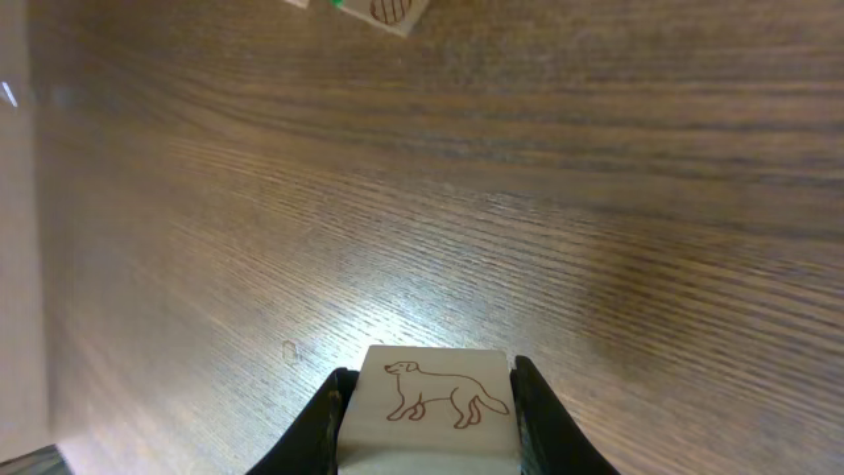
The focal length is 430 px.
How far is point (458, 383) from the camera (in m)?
0.086
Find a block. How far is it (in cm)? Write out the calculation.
Location: (429, 421)
Opposite edges: (347, 410), (513, 410)
Apparent span = 513 - 347 = 166 px
Physical span ≈ 2.9 cm
Distance from the camera = focal length · physical span / apparent span = 430 · 2.9 / 166 = 7.5 cm
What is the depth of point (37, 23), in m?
0.392
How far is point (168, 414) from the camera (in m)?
0.289
